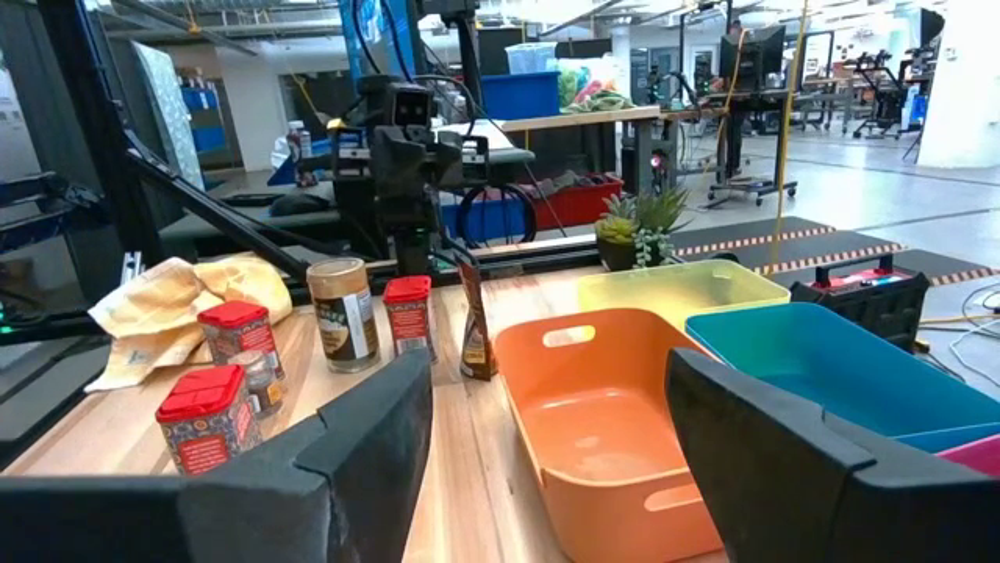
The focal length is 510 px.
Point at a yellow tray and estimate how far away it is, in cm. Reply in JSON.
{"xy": [710, 286], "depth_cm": 59.0}
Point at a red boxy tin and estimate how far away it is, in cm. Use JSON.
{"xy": [235, 321], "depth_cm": 48.9}
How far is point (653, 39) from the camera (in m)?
4.260
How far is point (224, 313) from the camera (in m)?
0.500
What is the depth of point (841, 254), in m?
3.123
